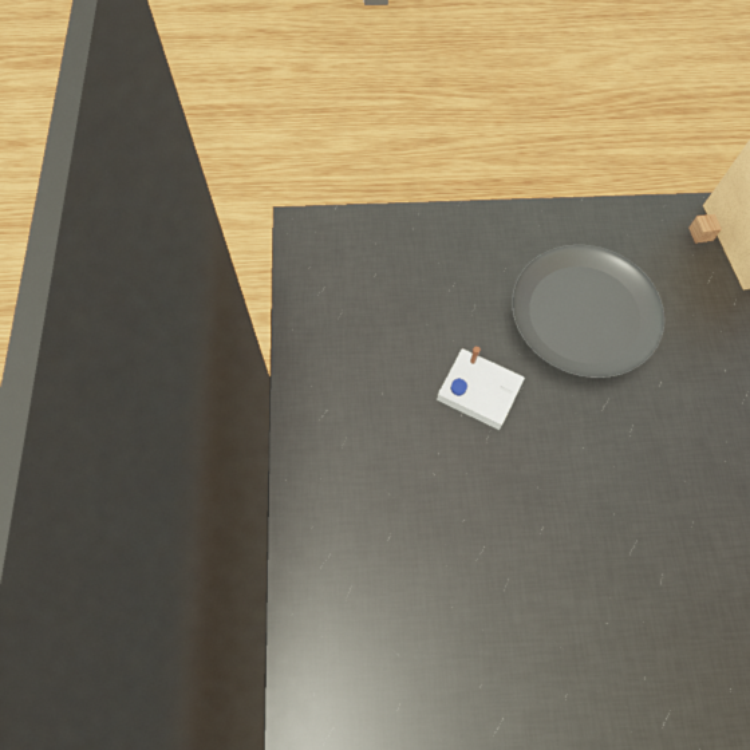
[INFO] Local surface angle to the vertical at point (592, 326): 90 deg
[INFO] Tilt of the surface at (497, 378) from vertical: 90 deg
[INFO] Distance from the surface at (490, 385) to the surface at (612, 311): 21.1 centimeters
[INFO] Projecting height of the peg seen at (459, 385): 0.9 centimeters
